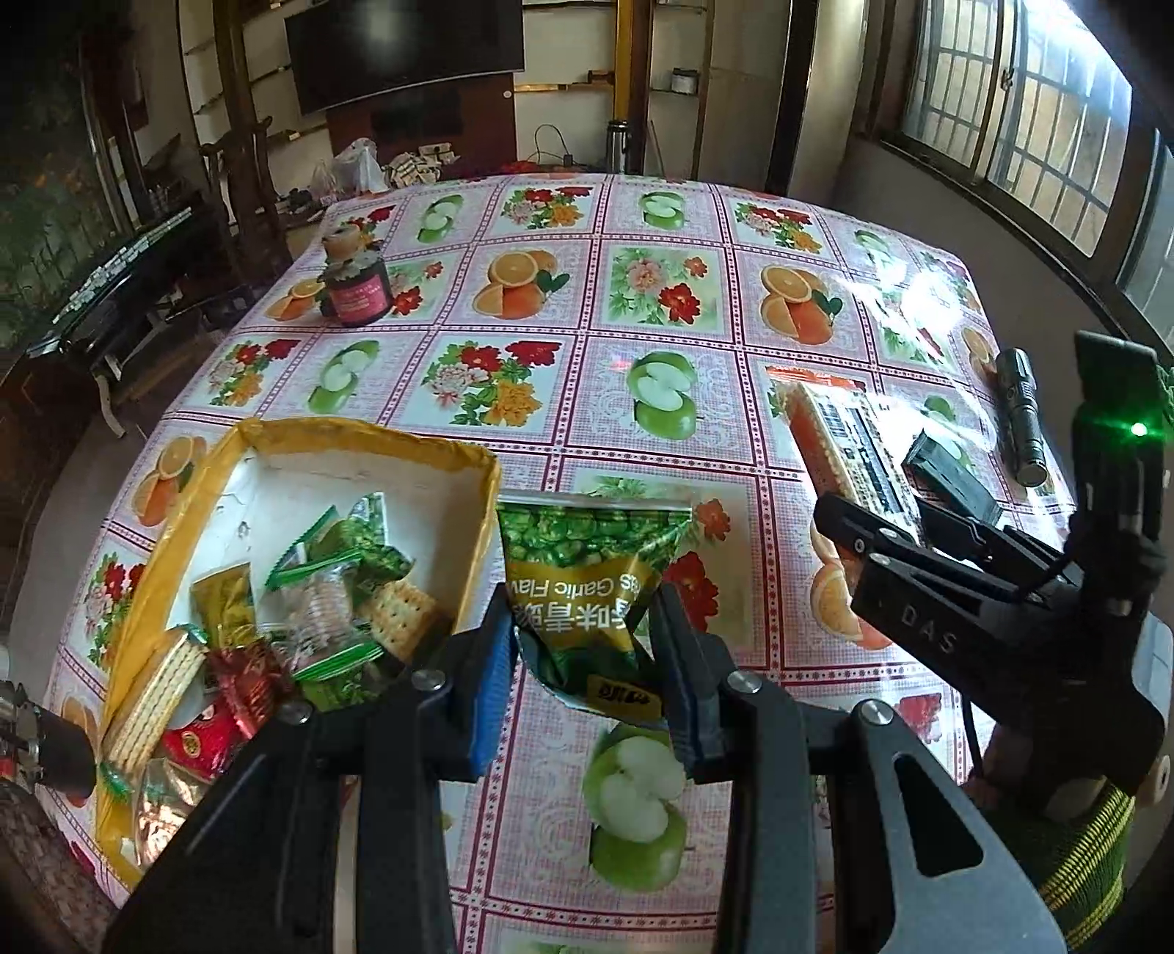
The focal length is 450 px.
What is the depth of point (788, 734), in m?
0.06
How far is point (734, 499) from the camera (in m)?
0.24
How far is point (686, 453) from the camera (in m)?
0.26
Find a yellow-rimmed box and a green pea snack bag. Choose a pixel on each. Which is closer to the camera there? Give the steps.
Yellow-rimmed box: at (271, 478), depth: about 24.3 cm
Green pea snack bag: at (585, 561), depth: about 11.0 cm
Compare the depths: 11.0 < 24.3
Answer: green pea snack bag
